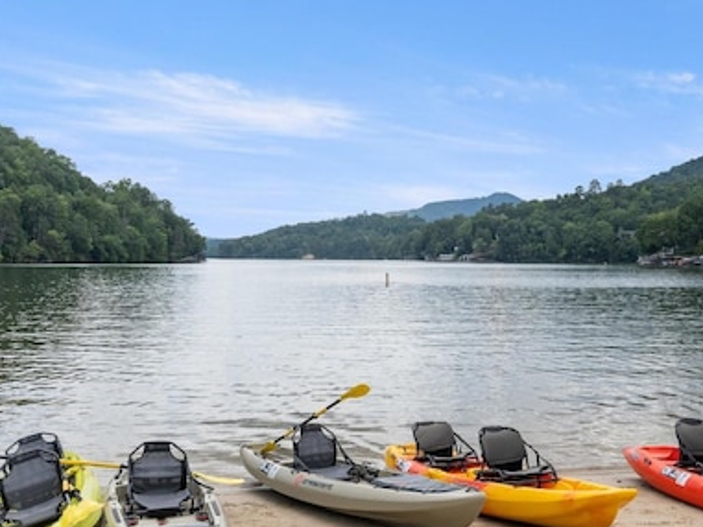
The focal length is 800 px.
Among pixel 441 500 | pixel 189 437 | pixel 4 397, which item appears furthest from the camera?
pixel 4 397

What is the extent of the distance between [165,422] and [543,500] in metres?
12.5

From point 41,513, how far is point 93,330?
34.4m

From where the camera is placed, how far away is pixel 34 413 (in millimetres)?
22526

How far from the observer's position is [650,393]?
26476 millimetres

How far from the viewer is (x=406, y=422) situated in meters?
22.0

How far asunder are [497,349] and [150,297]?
145ft

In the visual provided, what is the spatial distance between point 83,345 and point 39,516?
2809 centimetres

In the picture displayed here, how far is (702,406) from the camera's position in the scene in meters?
24.4

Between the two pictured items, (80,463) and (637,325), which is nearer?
(80,463)

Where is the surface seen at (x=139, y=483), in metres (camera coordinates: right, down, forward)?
(-3.18, 3.31, 11.98)

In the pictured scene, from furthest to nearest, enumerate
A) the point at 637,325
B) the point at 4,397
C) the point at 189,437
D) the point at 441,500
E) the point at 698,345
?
the point at 637,325, the point at 698,345, the point at 4,397, the point at 189,437, the point at 441,500

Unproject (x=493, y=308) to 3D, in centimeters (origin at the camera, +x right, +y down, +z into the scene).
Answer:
(1125, 361, 6317)

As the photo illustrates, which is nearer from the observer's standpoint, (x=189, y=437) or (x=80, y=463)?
(x=80, y=463)

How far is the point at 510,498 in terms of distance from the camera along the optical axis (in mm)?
12491

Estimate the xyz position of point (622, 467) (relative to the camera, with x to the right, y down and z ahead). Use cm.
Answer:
(590, 444, 1733)

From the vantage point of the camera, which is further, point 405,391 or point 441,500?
point 405,391

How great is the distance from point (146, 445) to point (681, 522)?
8.79 m

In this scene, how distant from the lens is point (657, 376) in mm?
29811

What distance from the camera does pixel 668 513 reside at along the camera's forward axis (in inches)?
534

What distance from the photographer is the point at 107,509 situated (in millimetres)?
11104

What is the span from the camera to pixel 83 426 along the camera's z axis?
21.2m

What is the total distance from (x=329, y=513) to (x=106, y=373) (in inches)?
725
